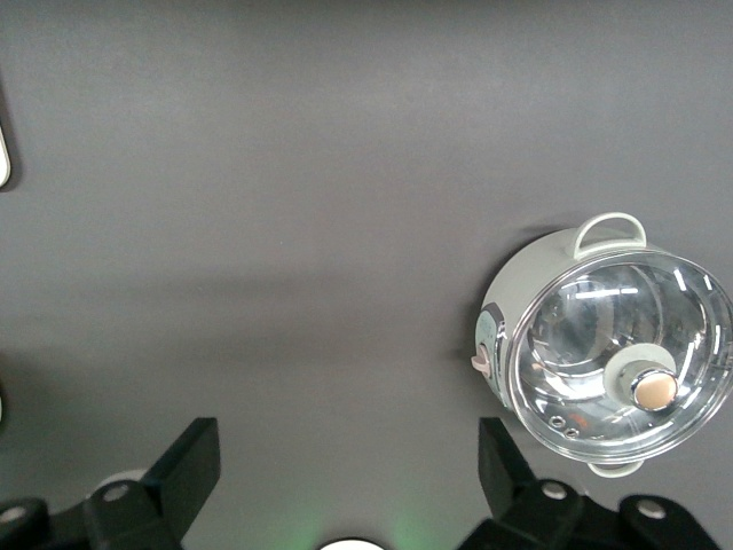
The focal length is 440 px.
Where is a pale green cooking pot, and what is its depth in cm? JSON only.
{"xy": [597, 344], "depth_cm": 55.2}
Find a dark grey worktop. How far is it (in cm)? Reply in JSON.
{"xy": [285, 230], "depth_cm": 55.5}
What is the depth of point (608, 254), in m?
0.441
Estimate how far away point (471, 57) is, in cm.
50.2
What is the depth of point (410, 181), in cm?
53.8
